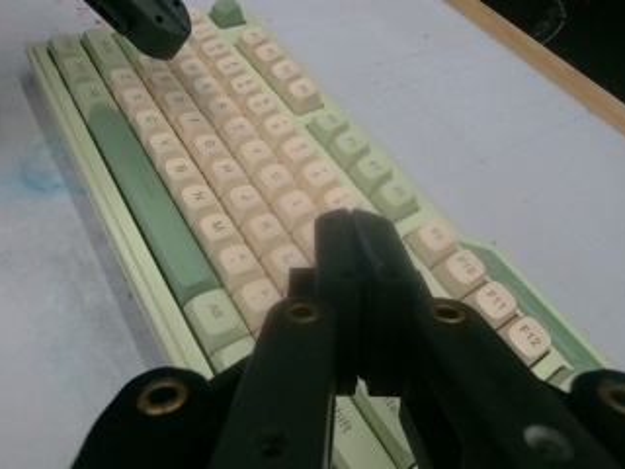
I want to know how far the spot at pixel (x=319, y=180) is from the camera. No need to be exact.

approximately 205 millimetres

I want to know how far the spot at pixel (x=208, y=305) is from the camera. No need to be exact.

approximately 163 millimetres

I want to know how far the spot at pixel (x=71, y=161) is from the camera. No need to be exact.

approximately 228 millimetres

